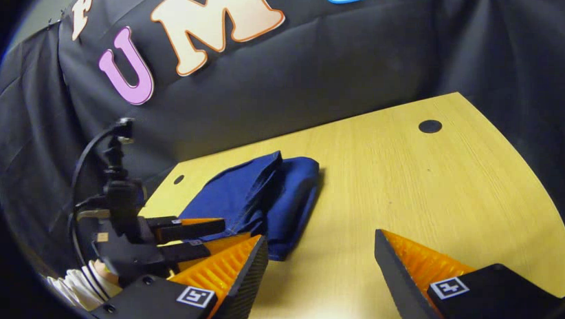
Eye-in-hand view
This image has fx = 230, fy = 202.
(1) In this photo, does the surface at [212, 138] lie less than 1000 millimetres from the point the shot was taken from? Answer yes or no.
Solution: Yes
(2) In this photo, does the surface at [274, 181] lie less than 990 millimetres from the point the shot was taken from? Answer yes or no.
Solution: Yes
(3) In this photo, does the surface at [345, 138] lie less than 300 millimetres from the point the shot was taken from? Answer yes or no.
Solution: No
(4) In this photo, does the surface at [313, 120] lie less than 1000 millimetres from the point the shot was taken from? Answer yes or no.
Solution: Yes
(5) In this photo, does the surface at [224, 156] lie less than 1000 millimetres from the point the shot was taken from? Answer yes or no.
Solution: Yes
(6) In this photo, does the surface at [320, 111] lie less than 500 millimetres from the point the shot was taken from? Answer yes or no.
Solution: No
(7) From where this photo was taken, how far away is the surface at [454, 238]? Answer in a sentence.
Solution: Seen from the camera, the surface at [454, 238] lies at a depth of 215 millimetres.
